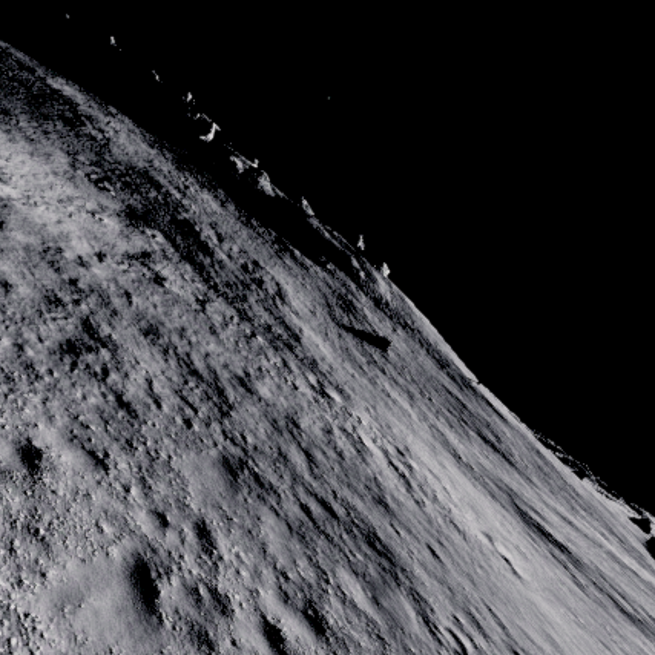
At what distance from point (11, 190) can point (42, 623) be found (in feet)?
55.1

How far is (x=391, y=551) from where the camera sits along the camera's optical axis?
11.5 metres

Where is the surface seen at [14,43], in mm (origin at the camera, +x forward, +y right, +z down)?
(48255, -30479, -27410)

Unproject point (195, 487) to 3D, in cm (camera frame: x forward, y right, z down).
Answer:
(839, -233, 283)

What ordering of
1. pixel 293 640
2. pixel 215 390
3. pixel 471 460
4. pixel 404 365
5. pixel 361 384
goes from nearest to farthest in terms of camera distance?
pixel 293 640 < pixel 215 390 < pixel 361 384 < pixel 471 460 < pixel 404 365

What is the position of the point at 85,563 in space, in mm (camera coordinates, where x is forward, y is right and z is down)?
(5380, -2796, 2732)

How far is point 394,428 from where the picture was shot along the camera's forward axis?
24.8m

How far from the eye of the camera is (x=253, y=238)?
44.3 meters

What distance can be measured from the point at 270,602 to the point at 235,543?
1114 mm

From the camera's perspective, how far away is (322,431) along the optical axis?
53.4 feet

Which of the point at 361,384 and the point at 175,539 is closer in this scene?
the point at 175,539

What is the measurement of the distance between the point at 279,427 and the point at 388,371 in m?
25.1

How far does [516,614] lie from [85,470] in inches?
491

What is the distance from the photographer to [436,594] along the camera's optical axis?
36.2ft

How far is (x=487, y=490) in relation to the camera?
27383 mm

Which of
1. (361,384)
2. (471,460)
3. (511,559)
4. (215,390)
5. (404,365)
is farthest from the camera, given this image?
(404,365)

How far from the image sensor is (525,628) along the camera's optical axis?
13.0m

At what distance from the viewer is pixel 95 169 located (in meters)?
28.7

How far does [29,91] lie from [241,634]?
39.2 m

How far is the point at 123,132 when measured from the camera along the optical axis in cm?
4390

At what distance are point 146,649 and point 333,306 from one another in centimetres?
3984

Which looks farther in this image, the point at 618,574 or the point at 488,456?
the point at 488,456

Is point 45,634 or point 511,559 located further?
point 511,559
